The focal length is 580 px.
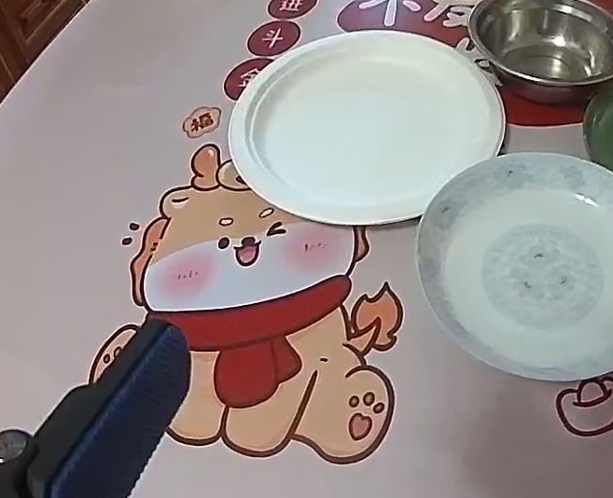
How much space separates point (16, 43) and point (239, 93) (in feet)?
3.791

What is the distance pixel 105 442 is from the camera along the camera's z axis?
0.285ft

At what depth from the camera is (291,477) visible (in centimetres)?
32.8

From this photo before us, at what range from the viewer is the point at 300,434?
0.342m

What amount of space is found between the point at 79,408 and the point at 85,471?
1.2 centimetres

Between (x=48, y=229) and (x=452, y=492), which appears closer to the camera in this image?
(x=452, y=492)

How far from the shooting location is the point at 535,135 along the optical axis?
0.443 m

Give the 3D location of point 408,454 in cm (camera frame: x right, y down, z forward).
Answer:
(5.5, 12.3, 32.3)

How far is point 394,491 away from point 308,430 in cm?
6.4

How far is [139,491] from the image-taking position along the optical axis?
0.335 meters

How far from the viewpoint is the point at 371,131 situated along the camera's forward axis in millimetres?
473

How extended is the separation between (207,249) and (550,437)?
0.272 m

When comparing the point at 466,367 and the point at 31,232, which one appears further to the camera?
the point at 31,232

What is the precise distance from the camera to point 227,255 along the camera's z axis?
426mm

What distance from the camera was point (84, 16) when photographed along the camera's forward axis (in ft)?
2.214

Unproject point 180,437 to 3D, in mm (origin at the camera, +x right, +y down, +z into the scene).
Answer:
(-84, 122, 352)

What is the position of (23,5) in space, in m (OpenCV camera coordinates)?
(-0.831, -0.633, 1.375)

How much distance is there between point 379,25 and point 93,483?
1.833 feet

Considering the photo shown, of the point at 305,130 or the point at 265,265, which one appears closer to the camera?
the point at 265,265

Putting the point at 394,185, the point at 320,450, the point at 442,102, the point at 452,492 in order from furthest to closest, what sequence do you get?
1. the point at 442,102
2. the point at 394,185
3. the point at 320,450
4. the point at 452,492

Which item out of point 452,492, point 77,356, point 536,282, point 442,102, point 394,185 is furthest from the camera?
point 442,102

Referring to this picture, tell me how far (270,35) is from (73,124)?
22.8cm

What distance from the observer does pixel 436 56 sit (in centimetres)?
49.5
